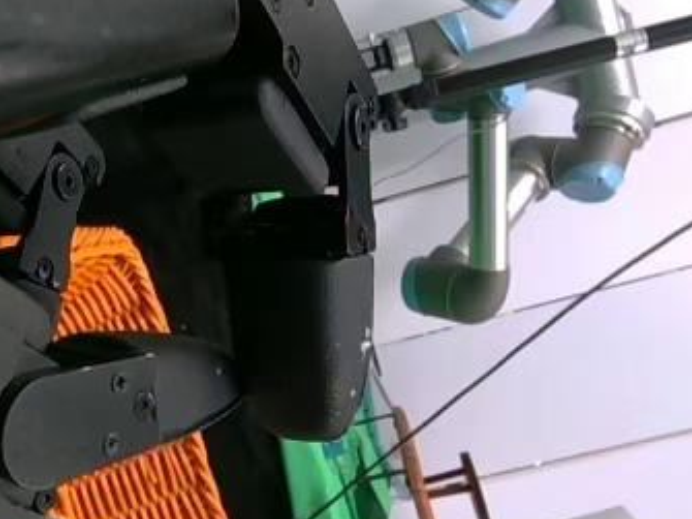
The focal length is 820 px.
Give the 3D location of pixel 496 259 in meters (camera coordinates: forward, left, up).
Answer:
(1.459, -0.260, -0.001)

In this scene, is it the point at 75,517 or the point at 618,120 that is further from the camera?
the point at 618,120

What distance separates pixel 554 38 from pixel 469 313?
0.563m

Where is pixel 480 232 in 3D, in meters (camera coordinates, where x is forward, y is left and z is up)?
(1.448, -0.230, 0.046)

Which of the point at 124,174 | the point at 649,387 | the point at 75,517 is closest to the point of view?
the point at 75,517

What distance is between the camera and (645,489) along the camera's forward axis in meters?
2.013

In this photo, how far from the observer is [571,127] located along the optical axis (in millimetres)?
1734

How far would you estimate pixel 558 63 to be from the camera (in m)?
0.827

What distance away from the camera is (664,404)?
6.523 ft

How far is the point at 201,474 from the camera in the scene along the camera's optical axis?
0.437 meters

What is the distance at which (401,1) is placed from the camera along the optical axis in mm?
1831

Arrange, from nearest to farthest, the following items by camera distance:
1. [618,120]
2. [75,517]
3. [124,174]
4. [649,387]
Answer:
[75,517]
[124,174]
[618,120]
[649,387]

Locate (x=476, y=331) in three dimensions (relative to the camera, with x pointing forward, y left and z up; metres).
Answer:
(2.037, -0.314, -0.178)

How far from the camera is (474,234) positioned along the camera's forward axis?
1457mm

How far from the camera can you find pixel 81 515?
406mm

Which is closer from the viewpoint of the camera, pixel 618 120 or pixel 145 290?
pixel 145 290

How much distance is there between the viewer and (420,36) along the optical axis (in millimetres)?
1408

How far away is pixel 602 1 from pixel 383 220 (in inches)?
25.64

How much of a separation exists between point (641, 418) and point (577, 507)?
0.870ft

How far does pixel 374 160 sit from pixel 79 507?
1.551 metres

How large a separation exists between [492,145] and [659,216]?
0.759 meters

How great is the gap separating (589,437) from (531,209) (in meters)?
0.559

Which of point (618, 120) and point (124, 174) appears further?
point (618, 120)
